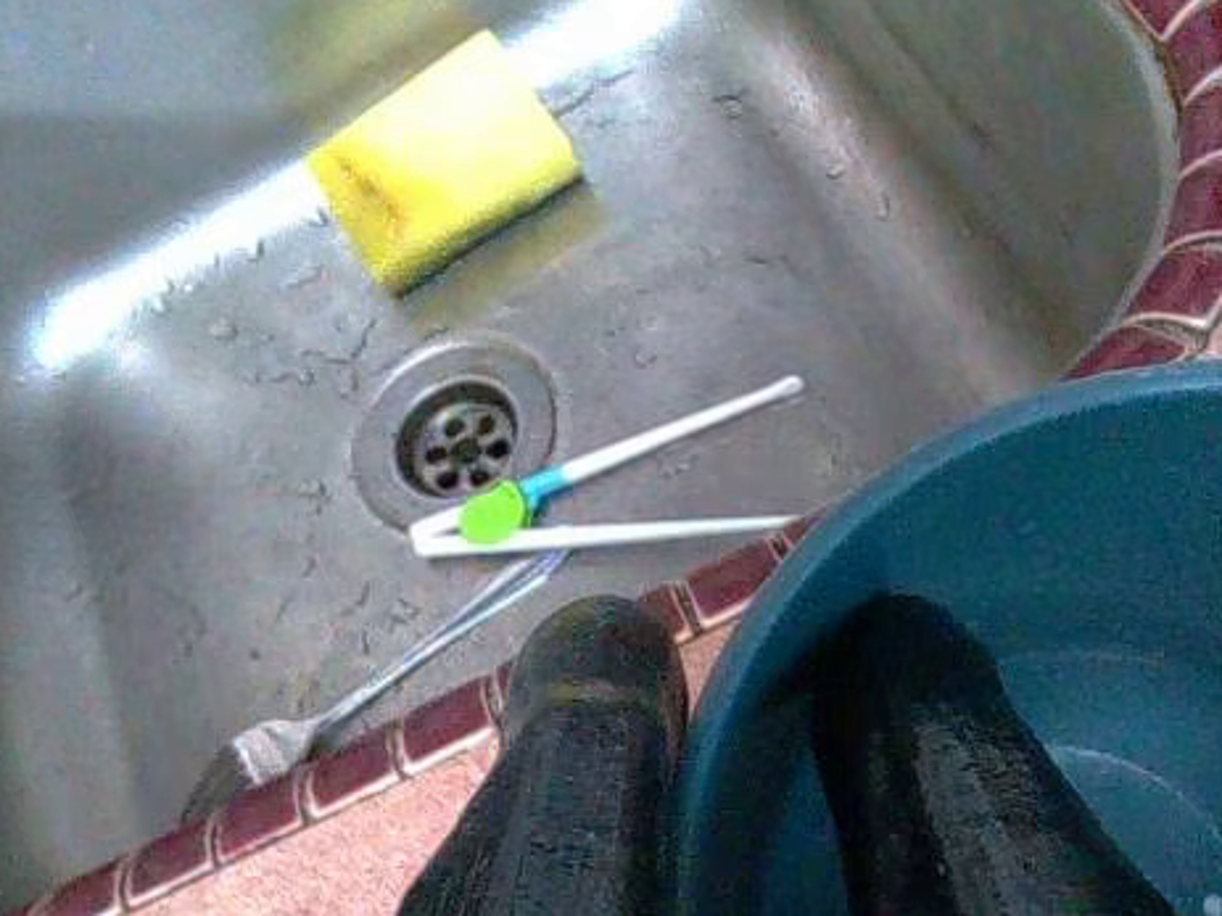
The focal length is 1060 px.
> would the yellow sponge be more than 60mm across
yes
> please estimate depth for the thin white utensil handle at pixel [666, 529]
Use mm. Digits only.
374
